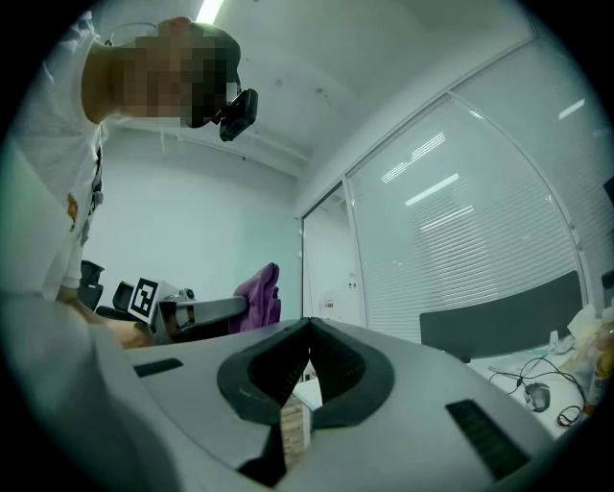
Q: I'd like the distance from the camera to the cloth seen at (258, 297). Use meters.
A: 0.18
Q: nearer the camera? point (299, 126) or point (223, 247)
A: point (223, 247)
Q: Does point (219, 241) appear deeper in the image than point (374, 216)? Yes or no?
A: Yes.
Q: Between point (363, 234) and point (344, 248), which is further from where the shot was taken?
A: point (344, 248)
Q: Point (394, 206) is how far from the camera in meters?
A: 0.92
